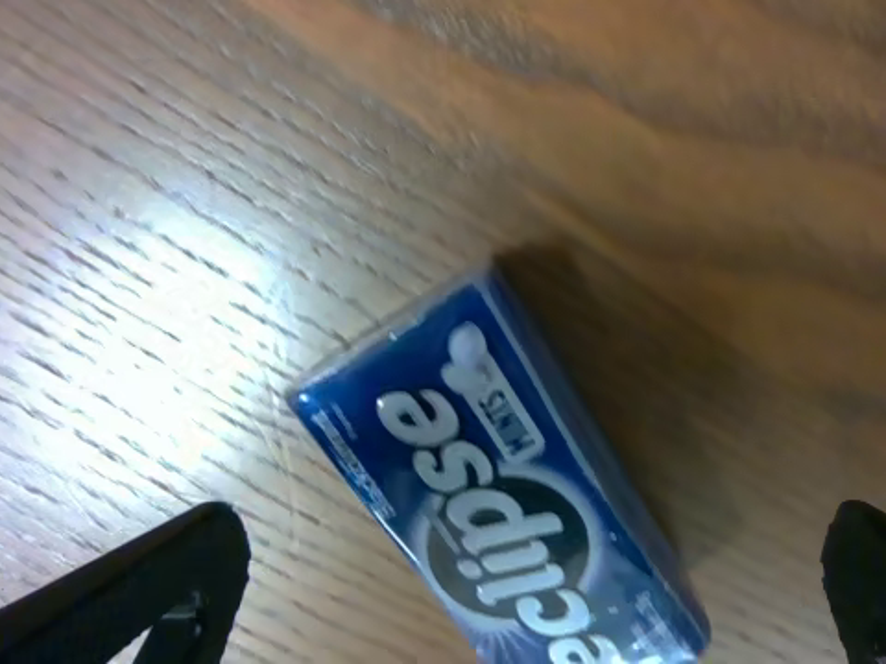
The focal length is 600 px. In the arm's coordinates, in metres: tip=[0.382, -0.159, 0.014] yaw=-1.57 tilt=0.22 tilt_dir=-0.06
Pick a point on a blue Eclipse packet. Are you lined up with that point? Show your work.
Blue Eclipse packet: pixel (506, 498)
Spot straight below the gripper: (528, 542)
Gap right in the image ≈ -0.003 m
Gap up in the image ≈ 0.007 m
Image right, in the arm's axes = (cos(yaw), sin(yaw)) = (cos(-1.57), sin(-1.57)) = (0.001, -1.000)
Image up, in the arm's axes = (-sin(yaw), cos(yaw)) = (1.000, 0.001)
Move = gap right × image right + gap up × image up = -0.003 × (0.001, -1.000) + 0.007 × (1.000, 0.001) = (0.007, 0.003) m
New position = tip + move = (0.382, -0.159) + (0.007, 0.003) = (0.389, -0.156) m
Distance to move = √(0.007² + 0.003²) = 0.008 m
Lined up (within 0.02 m)? 0.008 < 0.02, so yes
